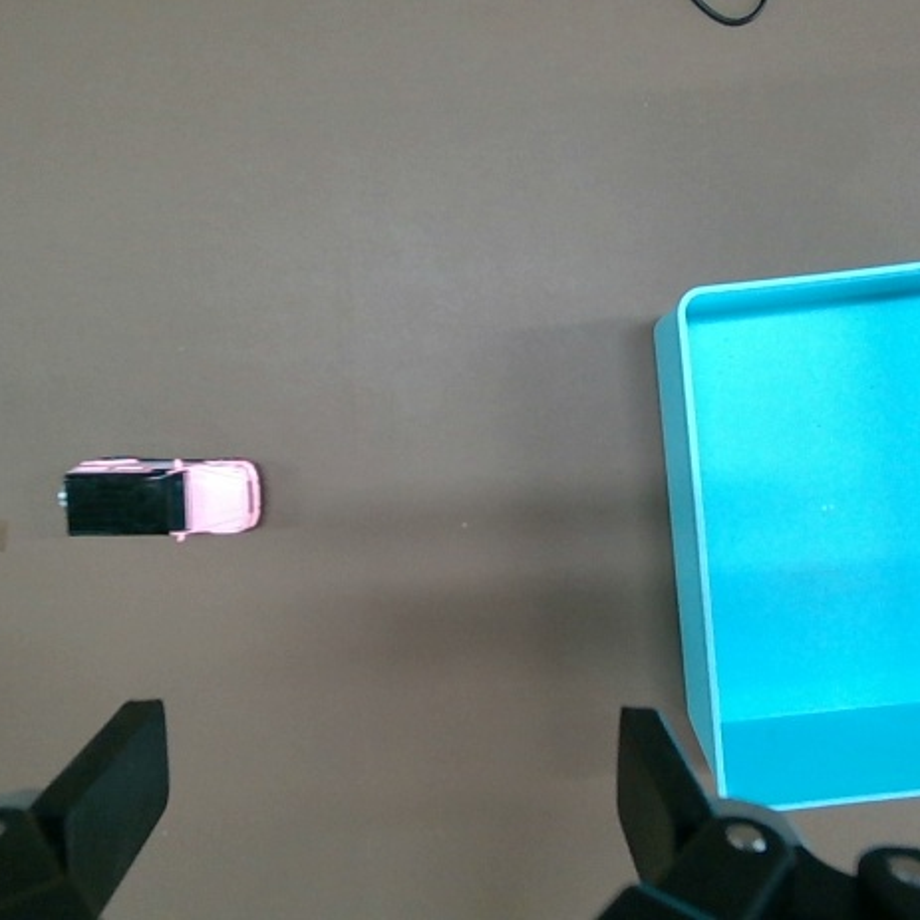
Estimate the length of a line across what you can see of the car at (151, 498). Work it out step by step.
Physical span ≈ 12.3 cm
Endpoints: (58, 497), (259, 501)
Apparent span = sqrt((259 - 58)^2 + (501 - 497)^2) = 201 px
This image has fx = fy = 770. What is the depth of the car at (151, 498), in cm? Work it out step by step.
Distance from the camera = focal length * physical span / apparent span = 770 * 12.3 / 201 = 47.1 cm
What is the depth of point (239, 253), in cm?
54.0
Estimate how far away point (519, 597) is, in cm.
55.7
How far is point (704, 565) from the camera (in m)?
0.45
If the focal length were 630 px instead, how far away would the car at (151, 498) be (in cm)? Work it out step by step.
Distance from the camera = focal length * physical span / apparent span = 630 * 12.3 / 201 = 38.6 cm
